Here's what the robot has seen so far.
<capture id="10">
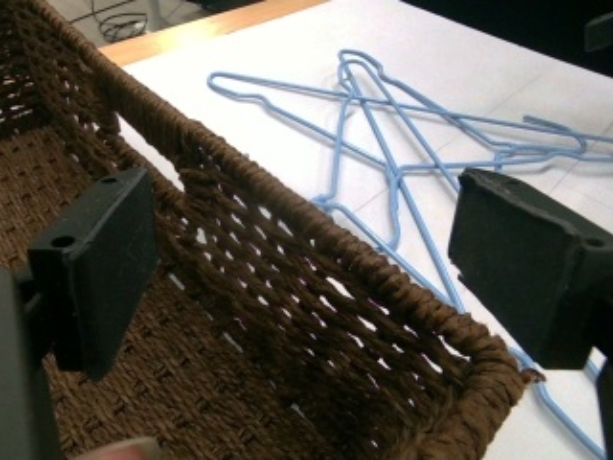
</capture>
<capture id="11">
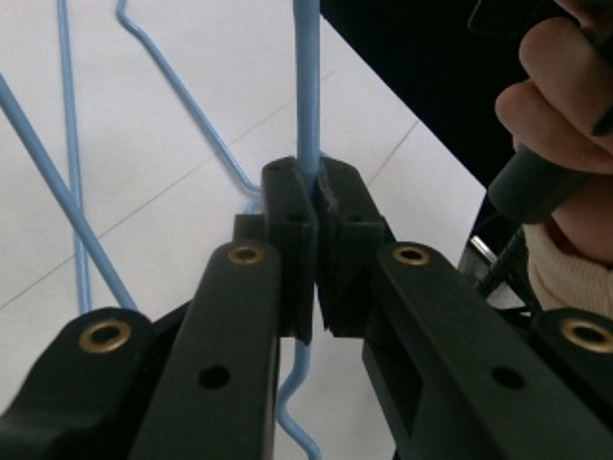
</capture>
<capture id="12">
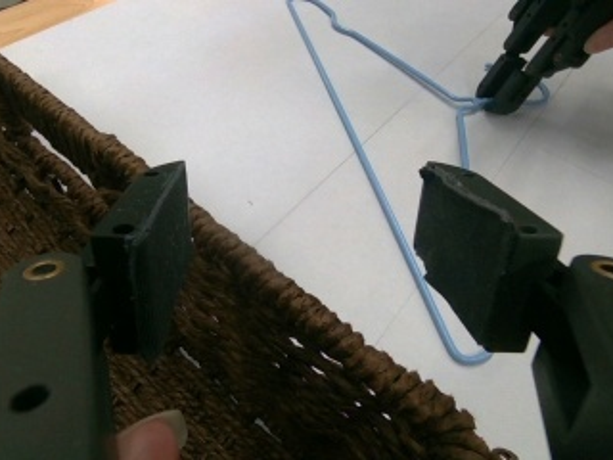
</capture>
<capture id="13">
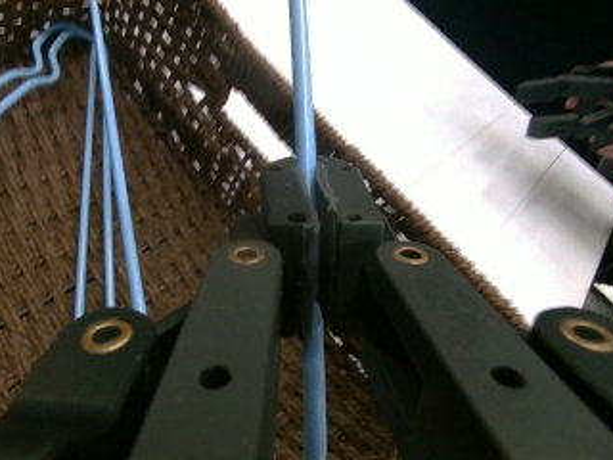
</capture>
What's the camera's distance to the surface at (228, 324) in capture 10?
The depth of the surface at (228, 324) in capture 10 is 8.9 in.

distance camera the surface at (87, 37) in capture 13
The z-distance from the camera to the surface at (87, 37) in capture 13 is 12.1 in.

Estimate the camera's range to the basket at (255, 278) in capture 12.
The basket at (255, 278) in capture 12 has a depth from the camera of 4.5 in.

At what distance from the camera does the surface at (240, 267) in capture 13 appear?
The scene depth at the surface at (240, 267) in capture 13 is 2.9 in.

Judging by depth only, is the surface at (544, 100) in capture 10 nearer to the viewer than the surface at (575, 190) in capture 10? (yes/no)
No

